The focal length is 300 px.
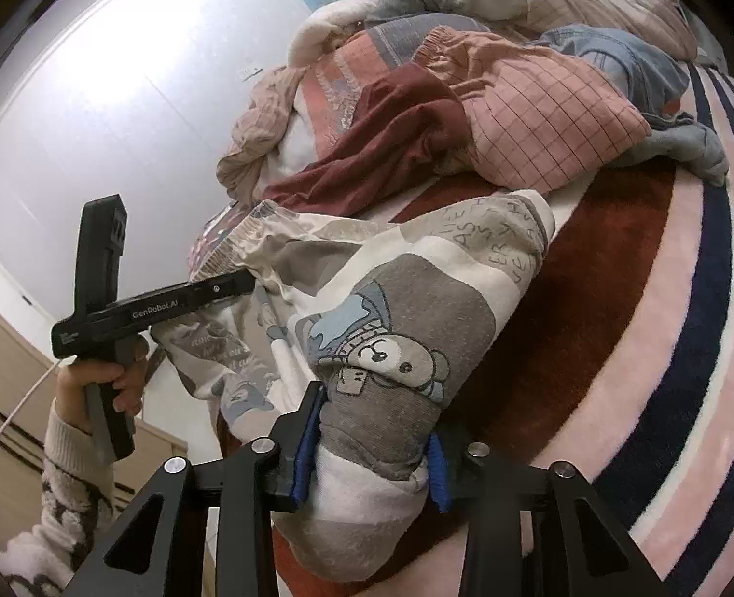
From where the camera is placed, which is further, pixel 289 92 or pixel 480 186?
pixel 289 92

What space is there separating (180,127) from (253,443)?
2089 millimetres

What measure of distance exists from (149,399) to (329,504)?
7.499 feet

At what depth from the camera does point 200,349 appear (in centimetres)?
18.5

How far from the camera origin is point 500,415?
0.126 metres

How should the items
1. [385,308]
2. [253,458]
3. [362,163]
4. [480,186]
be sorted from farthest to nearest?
1. [362,163]
2. [480,186]
3. [385,308]
4. [253,458]

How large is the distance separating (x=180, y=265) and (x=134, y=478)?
1.365 metres

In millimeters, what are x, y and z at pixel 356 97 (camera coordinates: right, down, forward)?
(-15, -310, 380)

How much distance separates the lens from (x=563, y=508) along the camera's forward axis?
0.153 ft

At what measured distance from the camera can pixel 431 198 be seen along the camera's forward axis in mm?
271

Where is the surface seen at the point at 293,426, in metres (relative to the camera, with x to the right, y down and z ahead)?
(-0.023, 0.040, 0.086)

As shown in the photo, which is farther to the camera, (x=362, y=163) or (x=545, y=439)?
(x=362, y=163)

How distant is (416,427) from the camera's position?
0.082 m

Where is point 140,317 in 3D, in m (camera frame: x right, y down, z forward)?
(-0.149, 0.010, 0.154)

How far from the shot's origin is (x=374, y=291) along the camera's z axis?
10.5cm

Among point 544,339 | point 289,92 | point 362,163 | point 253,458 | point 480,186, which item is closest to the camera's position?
point 253,458

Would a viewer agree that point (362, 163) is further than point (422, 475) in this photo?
Yes

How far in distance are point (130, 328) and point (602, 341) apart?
0.922 feet

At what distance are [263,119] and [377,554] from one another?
1.830 feet

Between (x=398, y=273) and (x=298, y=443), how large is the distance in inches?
2.61

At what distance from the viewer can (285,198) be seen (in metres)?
0.350

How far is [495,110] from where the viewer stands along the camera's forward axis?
0.190m

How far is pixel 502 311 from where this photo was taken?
97 mm
